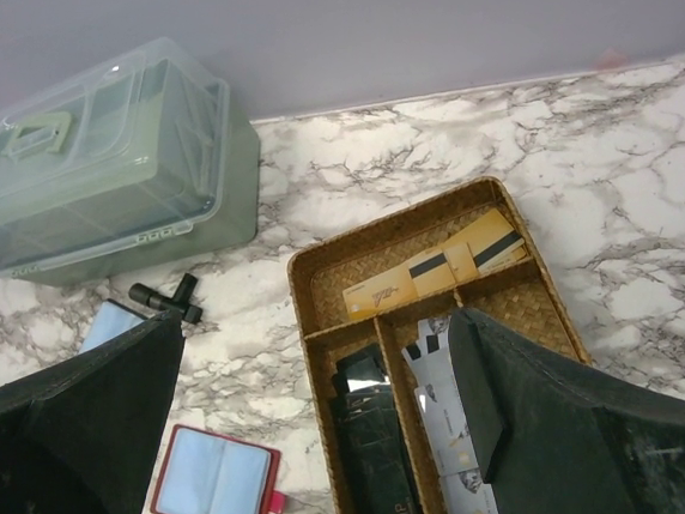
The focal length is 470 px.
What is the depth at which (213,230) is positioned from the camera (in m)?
0.60

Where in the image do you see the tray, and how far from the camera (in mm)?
(319,319), 564 mm

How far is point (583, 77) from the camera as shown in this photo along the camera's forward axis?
553 millimetres

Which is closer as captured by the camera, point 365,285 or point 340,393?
point 340,393

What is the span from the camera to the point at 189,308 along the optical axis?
0.64 metres

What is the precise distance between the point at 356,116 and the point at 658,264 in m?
0.41

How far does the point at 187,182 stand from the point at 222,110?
129mm

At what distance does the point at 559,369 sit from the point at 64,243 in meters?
0.67

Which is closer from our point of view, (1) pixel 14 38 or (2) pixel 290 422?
(2) pixel 290 422

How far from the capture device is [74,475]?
87 mm

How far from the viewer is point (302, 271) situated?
56.0 centimetres

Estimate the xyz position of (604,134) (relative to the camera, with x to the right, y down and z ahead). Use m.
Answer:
(0.289, -0.135, 0.518)

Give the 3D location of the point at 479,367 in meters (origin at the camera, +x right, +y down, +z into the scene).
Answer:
(0.036, 0.029, 0.125)

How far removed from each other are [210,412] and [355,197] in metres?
0.33

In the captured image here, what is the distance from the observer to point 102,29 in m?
0.59

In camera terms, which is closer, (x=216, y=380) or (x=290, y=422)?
(x=290, y=422)

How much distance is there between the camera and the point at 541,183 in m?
0.53

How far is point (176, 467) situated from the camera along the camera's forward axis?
576 millimetres
